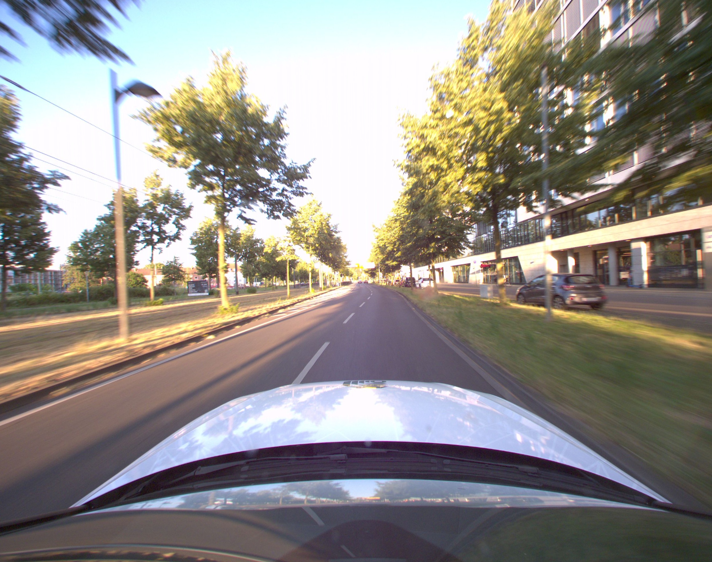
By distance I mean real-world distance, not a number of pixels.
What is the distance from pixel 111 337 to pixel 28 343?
6.98 feet

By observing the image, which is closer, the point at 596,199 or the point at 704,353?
the point at 704,353

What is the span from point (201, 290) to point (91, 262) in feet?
59.6

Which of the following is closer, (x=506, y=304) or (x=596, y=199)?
(x=596, y=199)

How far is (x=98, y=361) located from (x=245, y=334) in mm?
3282

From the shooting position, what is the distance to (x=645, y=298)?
12.6 m

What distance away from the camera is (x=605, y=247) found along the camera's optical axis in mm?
23103

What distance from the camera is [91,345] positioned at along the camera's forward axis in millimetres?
6132

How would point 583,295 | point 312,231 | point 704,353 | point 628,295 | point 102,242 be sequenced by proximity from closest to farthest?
1. point 704,353
2. point 583,295
3. point 628,295
4. point 312,231
5. point 102,242

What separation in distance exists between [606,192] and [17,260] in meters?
37.8

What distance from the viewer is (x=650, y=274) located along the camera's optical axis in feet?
59.2

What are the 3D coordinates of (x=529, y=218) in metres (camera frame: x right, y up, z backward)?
(16.81, 6.05, -26.55)

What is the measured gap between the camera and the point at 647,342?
4.51 meters

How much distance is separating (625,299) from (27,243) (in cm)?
4250

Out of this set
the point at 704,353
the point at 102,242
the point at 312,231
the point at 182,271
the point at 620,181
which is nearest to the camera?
the point at 704,353

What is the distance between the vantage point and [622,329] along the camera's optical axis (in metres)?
5.70

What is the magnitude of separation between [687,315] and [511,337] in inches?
300

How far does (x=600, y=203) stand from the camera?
218 inches

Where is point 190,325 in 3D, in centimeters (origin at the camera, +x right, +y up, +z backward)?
(-527, -141, -821)

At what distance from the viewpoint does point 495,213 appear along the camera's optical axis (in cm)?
1341

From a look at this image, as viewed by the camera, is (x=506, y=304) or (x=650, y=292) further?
(x=650, y=292)

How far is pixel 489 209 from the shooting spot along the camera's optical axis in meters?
11.3

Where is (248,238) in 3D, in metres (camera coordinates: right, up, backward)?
(-16.96, 6.08, -40.23)
